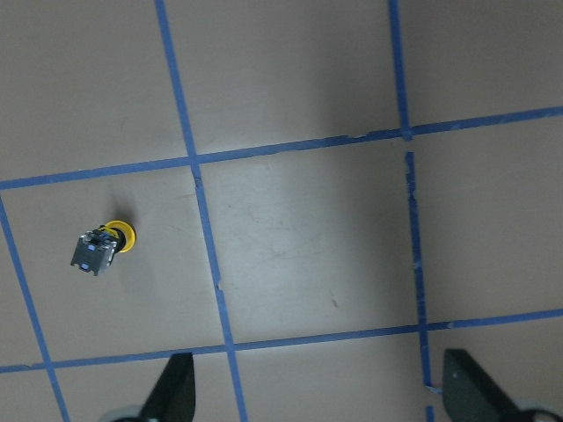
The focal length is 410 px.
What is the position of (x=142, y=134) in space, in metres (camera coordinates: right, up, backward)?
(-0.158, 0.083, -0.446)

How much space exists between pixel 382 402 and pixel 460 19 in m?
0.459

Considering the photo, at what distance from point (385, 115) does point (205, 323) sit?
32.3 cm

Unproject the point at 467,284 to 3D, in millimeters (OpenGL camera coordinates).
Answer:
(211, -88, -486)

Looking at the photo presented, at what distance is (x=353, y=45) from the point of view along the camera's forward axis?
417 millimetres

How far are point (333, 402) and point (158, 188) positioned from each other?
13.76 inches

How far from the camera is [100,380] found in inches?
20.96

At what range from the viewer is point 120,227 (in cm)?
46.8

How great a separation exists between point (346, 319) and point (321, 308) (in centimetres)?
3.4

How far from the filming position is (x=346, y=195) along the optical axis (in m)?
0.461

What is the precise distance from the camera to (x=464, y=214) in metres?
0.464

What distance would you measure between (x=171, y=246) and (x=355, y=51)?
0.296 m

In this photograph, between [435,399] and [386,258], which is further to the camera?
[435,399]

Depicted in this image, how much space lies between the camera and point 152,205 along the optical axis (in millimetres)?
468

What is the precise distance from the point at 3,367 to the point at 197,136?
1.317 ft

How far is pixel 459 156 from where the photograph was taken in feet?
1.464

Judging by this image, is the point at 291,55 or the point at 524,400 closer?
the point at 291,55

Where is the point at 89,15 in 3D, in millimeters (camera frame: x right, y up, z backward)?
(-201, 197, -414)

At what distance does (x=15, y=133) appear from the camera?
1.472 ft

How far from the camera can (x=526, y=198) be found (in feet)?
1.499

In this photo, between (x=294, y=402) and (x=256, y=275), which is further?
(x=294, y=402)

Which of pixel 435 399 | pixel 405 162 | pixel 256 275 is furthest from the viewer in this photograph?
pixel 435 399

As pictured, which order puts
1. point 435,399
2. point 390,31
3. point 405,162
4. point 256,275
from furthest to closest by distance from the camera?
point 435,399 > point 256,275 > point 405,162 > point 390,31
